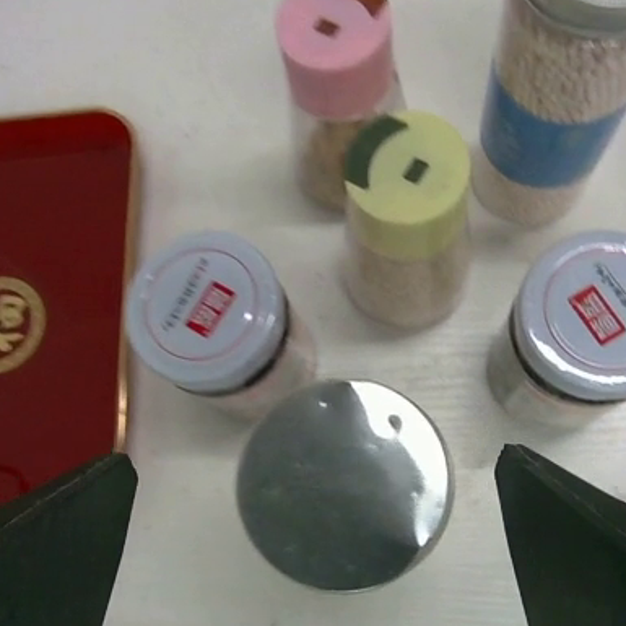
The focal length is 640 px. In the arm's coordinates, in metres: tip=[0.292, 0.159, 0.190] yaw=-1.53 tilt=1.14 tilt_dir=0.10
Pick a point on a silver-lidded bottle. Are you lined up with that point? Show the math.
Silver-lidded bottle: pixel (343, 483)
Spot straight below the gripper: (325, 474)
Offset right in the image ≈ 0.005 m
Offset up in the image ≈ -0.002 m
Image right, in the arm's axes = (cos(yaw), sin(yaw)) = (cos(-1.53), sin(-1.53)) = (0.041, -0.999)
Image up, in the arm's axes = (-sin(yaw), cos(yaw)) = (0.999, 0.041)
Move = offset right * image right + offset up * image up = 0.005 * (0.041, -0.999) + (-0.002) * (0.999, 0.041) = (-0.002, -0.005) m
New position = tip + move = (0.292, 0.159) + (-0.002, -0.005) = (0.290, 0.154) m
Distance to move = sqrt((-0.002)^2 + (-0.005)^2) = 0.005 m
Lined up (within 0.02 m)? 0.005 < 0.02, so yes
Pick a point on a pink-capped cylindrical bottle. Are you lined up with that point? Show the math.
Pink-capped cylindrical bottle: pixel (334, 51)
Spot straight below the gripper: (325, 474)
Offset right in the image ≈ 0.000 m
Offset up in the image ≈ 0.167 m
Image right, in the arm's axes = (cos(yaw), sin(yaw)) = (cos(-1.53), sin(-1.53)) = (0.041, -0.999)
Image up, in the arm's axes = (-sin(yaw), cos(yaw)) = (0.999, 0.041)
Move = offset right * image right + offset up * image up = 0.000 * (0.041, -0.999) + 0.167 * (0.999, 0.041) = (0.167, 0.007) m
New position = tip + move = (0.292, 0.159) + (0.167, 0.007) = (0.459, 0.166) m
Distance to move = sqrt(0.167^2 + 0.007^2) = 0.167 m
Lined up (within 0.02 m)? 0.167 >= 0.02, so no
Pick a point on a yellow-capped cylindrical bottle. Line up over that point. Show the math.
Yellow-capped cylindrical bottle: pixel (407, 173)
Spot straight below the gripper: (325, 474)
Offset right in the image ≈ 0.026 m
Offset up in the image ≈ 0.113 m
Image right, in the arm's axes = (cos(yaw), sin(yaw)) = (cos(-1.53), sin(-1.53)) = (0.041, -0.999)
Image up, in the arm's axes = (-sin(yaw), cos(yaw)) = (0.999, 0.041)
Move = offset right * image right + offset up * image up = 0.026 * (0.041, -0.999) + 0.113 * (0.999, 0.041) = (0.114, -0.021) m
New position = tip + move = (0.292, 0.159) + (0.114, -0.021) = (0.406, 0.138) m
Distance to move = sqrt(0.114^2 + (-0.021)^2) = 0.116 m
Already lined up (within 0.02 m)? 0.116 >= 0.02, so no
